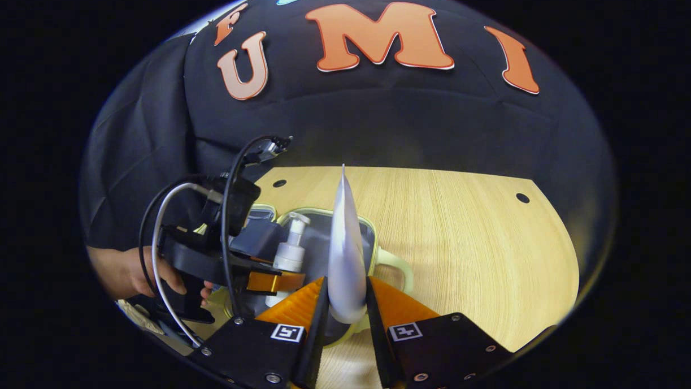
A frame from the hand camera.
What distance separates the point at (310,184) from the point at (413,229) (cm)? Leave out the unit.
=> 36.3
Along the viewing direction, how far away is the point at (438,310) (cm)? Leave out the unit.
=> 20.5
Estimate how far the point at (438,310) lies from the point at (374,110) in the physical scene. Give it in cm. Leave out the unit.
=> 52.8
Please tell me the depth of the point at (374,110) as seen from the camera. Give it in cm. Leave out the unit.
=> 44.3
